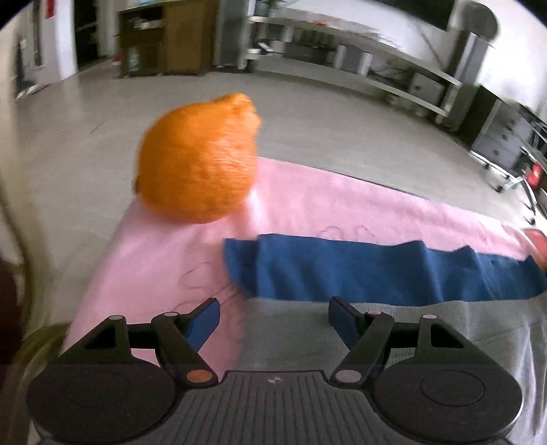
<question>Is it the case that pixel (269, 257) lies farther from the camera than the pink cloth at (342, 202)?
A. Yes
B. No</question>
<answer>B.</answer>
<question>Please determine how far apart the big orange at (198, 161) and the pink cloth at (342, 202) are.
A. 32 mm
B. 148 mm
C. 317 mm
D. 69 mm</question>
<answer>B.</answer>
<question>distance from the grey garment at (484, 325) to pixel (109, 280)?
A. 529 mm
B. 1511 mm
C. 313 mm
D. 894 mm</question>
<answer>C.</answer>
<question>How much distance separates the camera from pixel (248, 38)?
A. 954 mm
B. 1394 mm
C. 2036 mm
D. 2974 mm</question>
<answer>B.</answer>
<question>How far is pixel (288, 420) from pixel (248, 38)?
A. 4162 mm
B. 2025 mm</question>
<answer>B.</answer>
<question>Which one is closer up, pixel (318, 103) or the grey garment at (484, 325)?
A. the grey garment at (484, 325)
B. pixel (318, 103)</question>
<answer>A.</answer>
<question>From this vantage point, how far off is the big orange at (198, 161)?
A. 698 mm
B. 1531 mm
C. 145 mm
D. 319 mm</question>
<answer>C.</answer>
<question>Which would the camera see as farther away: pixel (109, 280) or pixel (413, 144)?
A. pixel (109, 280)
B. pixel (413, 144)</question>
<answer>B.</answer>
